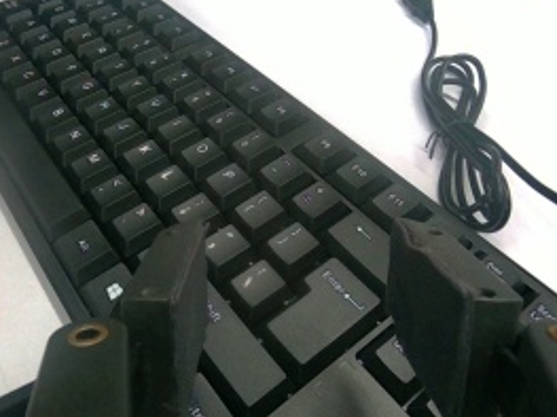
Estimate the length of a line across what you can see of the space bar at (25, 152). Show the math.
Real size ≈ 1.7 cm
Edge pixels: (4, 167), (40, 143)
Size in the image = √((40 − 4)² + (167 − 143)²) = 43 px
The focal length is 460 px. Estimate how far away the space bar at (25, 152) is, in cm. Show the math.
Depth = focal length × real size ÷ size in the image = 460 × 1.7 ÷ 43 = 18.2 cm
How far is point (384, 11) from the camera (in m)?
0.297
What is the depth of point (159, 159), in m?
0.185
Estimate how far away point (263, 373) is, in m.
0.132
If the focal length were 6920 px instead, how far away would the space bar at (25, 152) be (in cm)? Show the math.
Depth = focal length × real size ÷ size in the image = 6920 × 1.7 ÷ 43 = 273.6 cm
